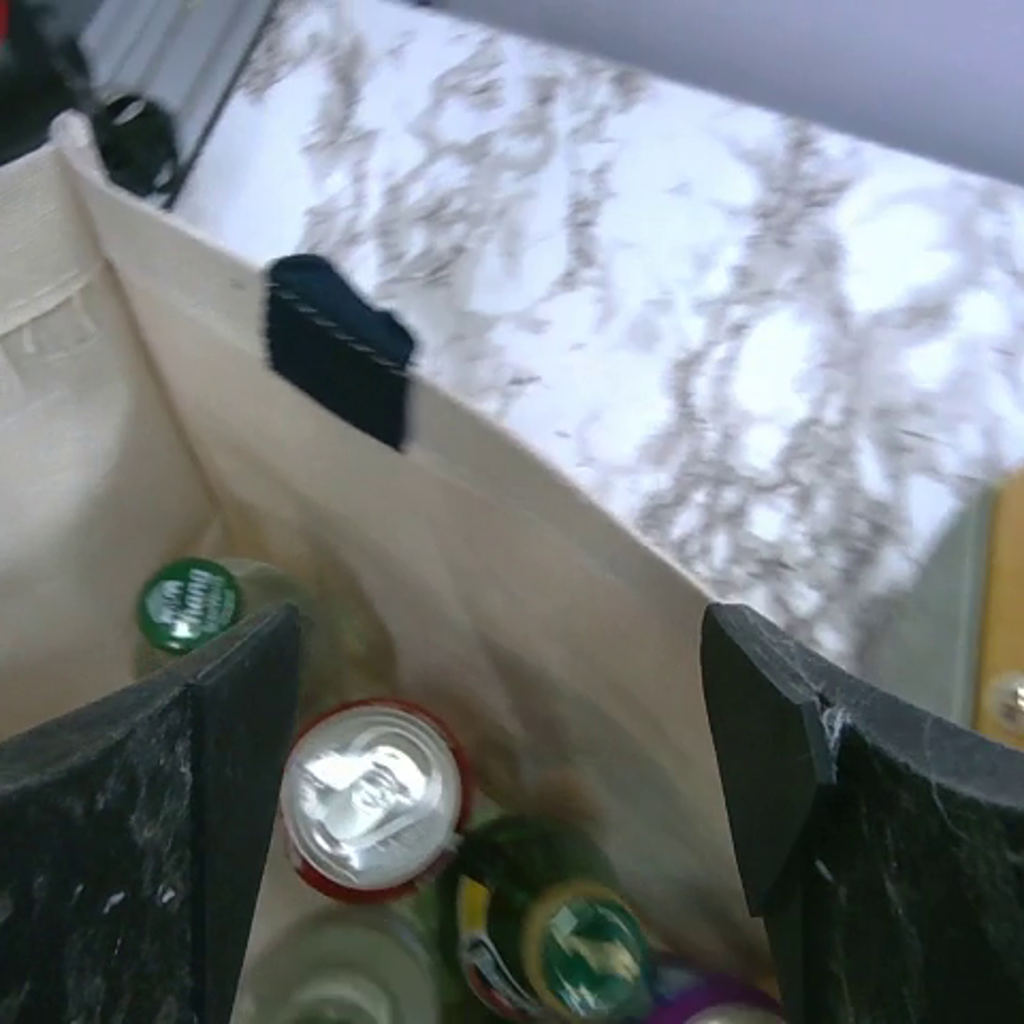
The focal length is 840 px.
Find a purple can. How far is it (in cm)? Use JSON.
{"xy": [700, 986], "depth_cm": 26.7}
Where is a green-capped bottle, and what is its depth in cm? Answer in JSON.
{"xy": [545, 939], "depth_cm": 19.2}
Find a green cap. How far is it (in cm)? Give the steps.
Location: (193, 598)
Edge pixels: (141, 632), (231, 575)
Size in pixels = sqrt((231 - 141)^2 + (632 - 575)^2) = 107 px
True size: about 2.7 cm
Depth = focal length * true size / size in pixels = 840 * 2.7 / 107 = 21.2 cm
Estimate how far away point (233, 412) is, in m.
0.22
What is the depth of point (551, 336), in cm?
46.8
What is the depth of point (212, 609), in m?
0.22
